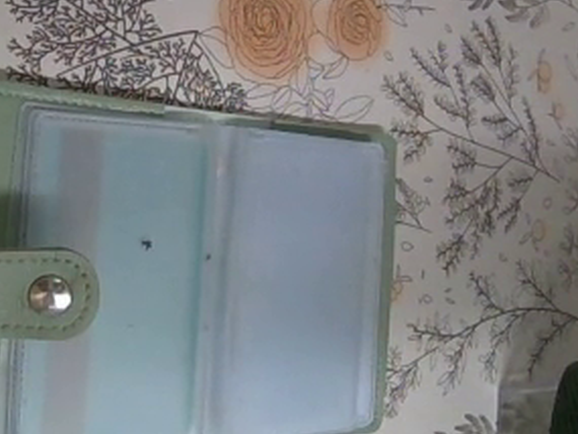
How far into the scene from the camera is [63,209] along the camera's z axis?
204 millimetres

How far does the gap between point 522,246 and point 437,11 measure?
11.0 centimetres

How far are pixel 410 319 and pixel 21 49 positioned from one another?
181 millimetres

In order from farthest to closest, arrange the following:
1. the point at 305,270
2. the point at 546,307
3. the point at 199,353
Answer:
the point at 546,307 > the point at 305,270 > the point at 199,353

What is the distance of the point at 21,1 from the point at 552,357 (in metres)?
0.284

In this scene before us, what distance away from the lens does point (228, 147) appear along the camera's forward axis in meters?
0.238

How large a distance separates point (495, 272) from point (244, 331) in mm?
140

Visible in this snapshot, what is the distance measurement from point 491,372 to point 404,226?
0.268 feet

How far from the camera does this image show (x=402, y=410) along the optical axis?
31.3cm

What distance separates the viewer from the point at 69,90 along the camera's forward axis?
0.210m

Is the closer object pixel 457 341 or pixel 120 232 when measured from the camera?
pixel 120 232

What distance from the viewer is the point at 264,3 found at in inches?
10.02

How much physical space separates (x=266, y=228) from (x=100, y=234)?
0.058m

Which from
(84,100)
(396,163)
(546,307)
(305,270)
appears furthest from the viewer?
(546,307)

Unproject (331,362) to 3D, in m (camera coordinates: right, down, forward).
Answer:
(0.013, 0.046, 0.270)

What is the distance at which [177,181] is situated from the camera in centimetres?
22.7

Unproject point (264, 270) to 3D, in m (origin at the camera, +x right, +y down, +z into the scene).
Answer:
(-0.008, 0.016, 0.250)

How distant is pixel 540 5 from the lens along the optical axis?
0.362 metres

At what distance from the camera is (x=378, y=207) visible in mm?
280

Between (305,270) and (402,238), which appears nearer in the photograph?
(305,270)

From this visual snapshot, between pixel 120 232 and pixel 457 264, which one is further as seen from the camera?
pixel 457 264

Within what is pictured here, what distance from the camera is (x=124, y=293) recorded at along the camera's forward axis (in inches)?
8.57

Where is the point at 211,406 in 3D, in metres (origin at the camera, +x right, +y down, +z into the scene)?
(-0.023, 0.055, 0.241)
